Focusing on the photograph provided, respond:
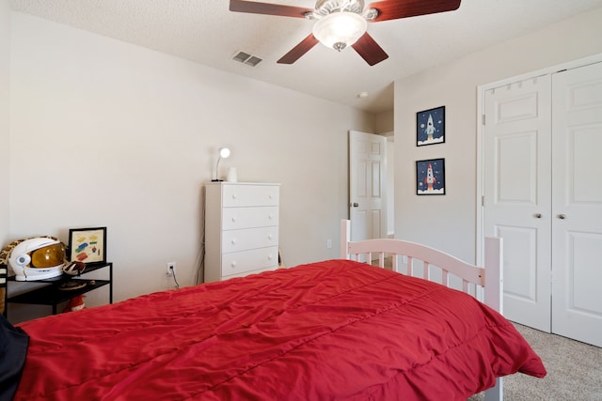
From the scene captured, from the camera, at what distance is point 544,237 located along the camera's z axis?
7.38 feet

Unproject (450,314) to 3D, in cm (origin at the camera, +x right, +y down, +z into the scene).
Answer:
(58, 45, 107)

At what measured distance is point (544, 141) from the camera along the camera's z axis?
2.23m

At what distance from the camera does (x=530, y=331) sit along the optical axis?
2.25m

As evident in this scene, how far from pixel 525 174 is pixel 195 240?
3.10 m

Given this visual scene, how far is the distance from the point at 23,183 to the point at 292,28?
2332mm

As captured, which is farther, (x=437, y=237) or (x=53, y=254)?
(x=437, y=237)

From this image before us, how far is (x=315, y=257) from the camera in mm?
3760

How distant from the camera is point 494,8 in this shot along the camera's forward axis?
77.3 inches

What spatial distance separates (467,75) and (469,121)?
1.47 feet

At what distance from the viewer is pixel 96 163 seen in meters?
2.27

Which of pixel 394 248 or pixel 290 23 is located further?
pixel 290 23

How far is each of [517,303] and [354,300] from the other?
212cm

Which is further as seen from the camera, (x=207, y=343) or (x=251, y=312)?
(x=251, y=312)

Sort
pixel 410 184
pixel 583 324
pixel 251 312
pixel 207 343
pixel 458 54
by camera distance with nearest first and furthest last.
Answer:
pixel 207 343 → pixel 251 312 → pixel 583 324 → pixel 458 54 → pixel 410 184

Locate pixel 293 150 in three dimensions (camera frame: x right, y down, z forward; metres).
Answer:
(-0.10, -0.65, 3.54)

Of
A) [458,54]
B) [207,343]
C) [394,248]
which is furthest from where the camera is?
[458,54]

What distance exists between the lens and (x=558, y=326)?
217 centimetres

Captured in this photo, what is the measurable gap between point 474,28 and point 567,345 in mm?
2536

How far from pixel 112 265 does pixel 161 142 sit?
3.80 feet

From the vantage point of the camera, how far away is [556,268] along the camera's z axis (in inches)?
86.2

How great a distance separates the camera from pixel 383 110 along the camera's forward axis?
4.35 metres

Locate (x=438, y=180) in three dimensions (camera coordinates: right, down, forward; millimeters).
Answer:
(1461, -209, 2895)
